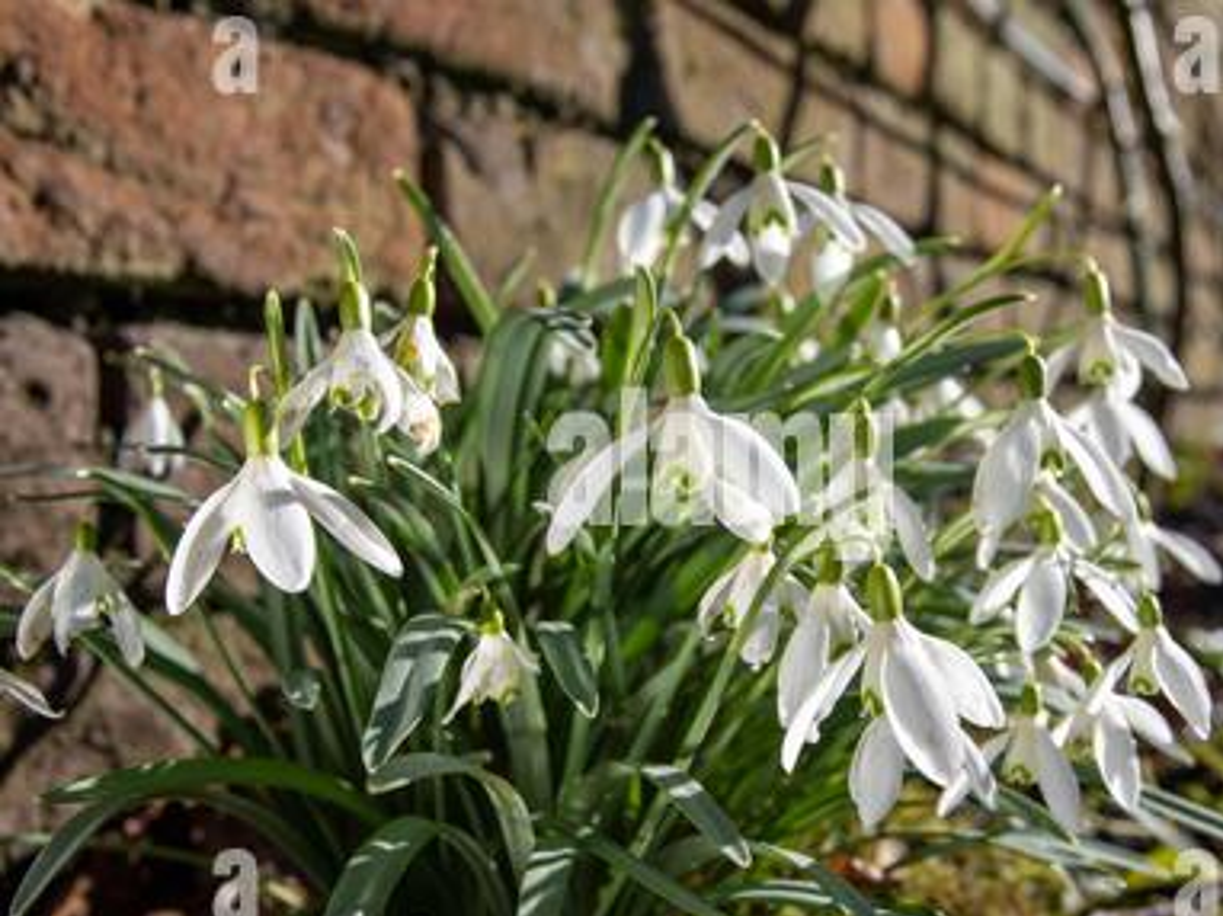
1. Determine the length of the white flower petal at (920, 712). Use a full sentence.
A ruler laid along the white flower petal at (920, 712) would read about 1.9cm.
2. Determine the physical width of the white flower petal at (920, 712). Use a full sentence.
The real width of the white flower petal at (920, 712) is roughly 0.8cm.
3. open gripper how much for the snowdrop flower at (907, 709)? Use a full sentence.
To fit around the snowdrop flower at (907, 709), the fingers should spread 2.6cm.
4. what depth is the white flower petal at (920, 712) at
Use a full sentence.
The camera sees the white flower petal at (920, 712) at a depth of 29.1cm.
